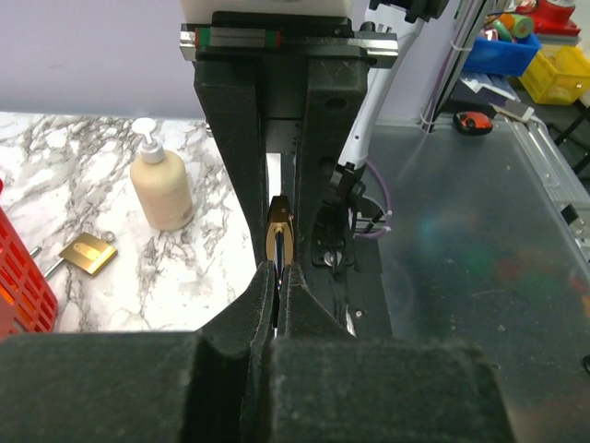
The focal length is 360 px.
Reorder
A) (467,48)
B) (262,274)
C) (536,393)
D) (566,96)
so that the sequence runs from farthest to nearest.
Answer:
(566,96) > (467,48) > (536,393) > (262,274)

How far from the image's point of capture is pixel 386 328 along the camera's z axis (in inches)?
20.63

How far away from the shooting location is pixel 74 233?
57.2 cm

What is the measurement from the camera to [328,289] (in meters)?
0.556

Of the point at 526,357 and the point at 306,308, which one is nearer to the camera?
the point at 306,308

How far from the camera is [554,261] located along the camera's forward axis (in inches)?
24.64

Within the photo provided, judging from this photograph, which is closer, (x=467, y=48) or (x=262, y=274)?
(x=262, y=274)

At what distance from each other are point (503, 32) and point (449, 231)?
67.6cm

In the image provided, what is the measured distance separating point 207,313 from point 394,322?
0.272m

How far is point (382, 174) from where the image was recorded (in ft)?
2.344

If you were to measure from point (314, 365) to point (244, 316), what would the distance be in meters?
0.061

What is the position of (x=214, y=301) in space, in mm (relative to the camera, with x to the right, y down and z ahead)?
(-121, 110, 526)

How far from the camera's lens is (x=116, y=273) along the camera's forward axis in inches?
21.15

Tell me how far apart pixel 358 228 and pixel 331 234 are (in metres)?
0.057

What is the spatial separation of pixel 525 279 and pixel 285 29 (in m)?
0.630

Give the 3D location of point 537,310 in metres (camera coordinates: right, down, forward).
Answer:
(0.381, 0.134, 0.565)

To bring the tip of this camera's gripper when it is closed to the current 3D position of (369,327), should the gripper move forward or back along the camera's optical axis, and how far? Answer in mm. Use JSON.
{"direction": "forward", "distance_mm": 373}

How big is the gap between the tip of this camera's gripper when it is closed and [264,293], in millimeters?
42

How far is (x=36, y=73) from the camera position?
0.713m

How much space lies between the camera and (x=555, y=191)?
73.3 centimetres

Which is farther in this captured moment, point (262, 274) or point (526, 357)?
point (526, 357)

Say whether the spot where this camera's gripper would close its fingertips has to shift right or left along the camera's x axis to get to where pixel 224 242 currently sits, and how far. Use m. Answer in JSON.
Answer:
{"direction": "left", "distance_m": 0.112}

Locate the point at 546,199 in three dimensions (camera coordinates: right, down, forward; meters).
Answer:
(0.498, -0.052, 0.716)

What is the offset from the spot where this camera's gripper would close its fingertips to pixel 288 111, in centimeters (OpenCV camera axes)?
(0.2, -7.0, 1.2)

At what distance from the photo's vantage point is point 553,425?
1.533 ft

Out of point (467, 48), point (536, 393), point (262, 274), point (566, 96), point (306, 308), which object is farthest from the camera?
point (566, 96)

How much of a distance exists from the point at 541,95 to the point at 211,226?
2621 millimetres
